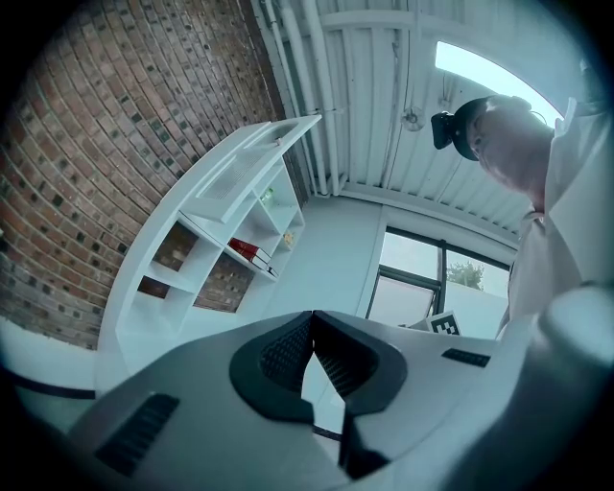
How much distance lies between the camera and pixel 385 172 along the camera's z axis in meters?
1.625

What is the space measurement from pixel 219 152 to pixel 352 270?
1.453 meters

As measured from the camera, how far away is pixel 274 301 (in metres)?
1.405

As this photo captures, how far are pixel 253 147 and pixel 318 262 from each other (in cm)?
126.5

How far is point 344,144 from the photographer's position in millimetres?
1521

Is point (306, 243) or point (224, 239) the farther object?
point (306, 243)

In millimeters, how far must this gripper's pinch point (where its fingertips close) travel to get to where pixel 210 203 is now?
392

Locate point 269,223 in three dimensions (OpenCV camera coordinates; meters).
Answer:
(-0.281, -0.135, 1.029)

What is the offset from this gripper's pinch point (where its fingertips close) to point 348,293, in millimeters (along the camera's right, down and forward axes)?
(392, 453, 1241)

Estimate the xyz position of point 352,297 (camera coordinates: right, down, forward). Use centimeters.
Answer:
(43.4, 54.0, 132.8)

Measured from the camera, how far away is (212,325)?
3.001 ft

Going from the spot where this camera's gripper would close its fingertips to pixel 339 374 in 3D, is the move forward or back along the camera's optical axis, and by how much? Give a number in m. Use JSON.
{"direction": "back", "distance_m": 0.038}

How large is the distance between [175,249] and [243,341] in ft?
3.029

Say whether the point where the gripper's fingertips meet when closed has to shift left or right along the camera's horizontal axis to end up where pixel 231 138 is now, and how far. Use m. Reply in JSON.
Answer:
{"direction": "left", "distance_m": 0.419}

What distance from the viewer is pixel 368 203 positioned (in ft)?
6.148

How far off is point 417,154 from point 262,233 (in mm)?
1805

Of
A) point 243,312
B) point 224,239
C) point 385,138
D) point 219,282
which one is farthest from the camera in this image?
point 385,138

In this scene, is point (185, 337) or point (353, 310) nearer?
point (185, 337)

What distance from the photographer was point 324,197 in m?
1.866

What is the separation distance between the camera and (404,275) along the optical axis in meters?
1.608

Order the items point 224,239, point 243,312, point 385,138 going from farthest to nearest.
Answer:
point 385,138 > point 243,312 > point 224,239

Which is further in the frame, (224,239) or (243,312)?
(243,312)

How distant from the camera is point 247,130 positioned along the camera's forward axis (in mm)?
637

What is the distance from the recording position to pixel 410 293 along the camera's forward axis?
156.1cm

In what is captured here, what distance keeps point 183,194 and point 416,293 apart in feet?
7.599

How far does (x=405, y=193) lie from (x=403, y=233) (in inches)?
22.86

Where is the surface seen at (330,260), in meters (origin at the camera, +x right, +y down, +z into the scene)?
(0.245, 0.195, 1.552)
